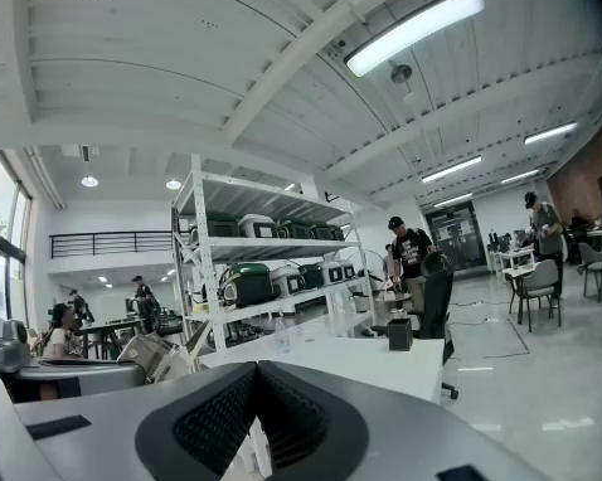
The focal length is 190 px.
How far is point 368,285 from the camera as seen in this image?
221.9 centimetres

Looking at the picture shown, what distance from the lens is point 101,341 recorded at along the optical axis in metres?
1.153

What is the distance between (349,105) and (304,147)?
0.792 metres

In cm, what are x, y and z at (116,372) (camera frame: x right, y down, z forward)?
(-13.7, 9.8, 8.0)

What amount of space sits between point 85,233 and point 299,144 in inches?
234.71

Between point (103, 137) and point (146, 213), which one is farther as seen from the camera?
point (146, 213)

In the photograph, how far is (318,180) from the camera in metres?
2.905

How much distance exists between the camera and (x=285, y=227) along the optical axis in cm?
152.3

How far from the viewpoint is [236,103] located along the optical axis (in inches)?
61.80

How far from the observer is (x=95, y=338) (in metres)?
1.125

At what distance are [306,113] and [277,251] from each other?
4.967 ft

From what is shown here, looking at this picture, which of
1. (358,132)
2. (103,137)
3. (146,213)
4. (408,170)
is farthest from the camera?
(146,213)

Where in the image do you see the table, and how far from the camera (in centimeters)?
(364,363), 66.6 centimeters

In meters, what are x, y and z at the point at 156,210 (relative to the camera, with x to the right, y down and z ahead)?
(-4.278, -1.039, 4.741)

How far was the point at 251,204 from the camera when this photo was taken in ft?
5.091

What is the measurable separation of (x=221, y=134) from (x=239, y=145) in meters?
0.234

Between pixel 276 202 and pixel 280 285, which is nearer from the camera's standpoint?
pixel 280 285

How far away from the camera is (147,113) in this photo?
123.8 centimetres
